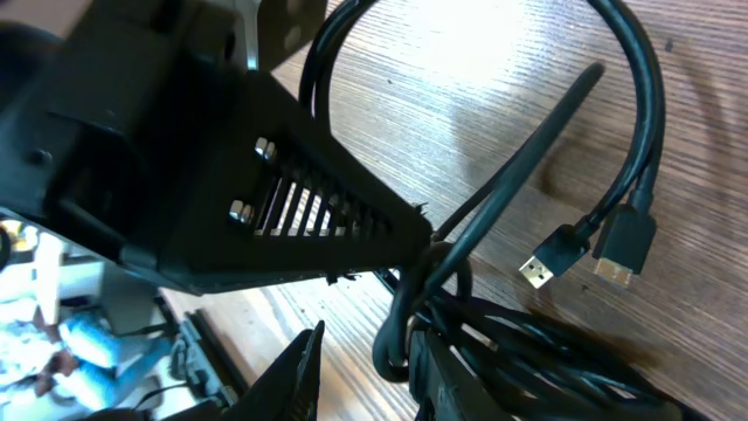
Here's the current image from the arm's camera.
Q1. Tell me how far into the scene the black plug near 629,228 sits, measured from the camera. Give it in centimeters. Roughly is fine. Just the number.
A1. 13

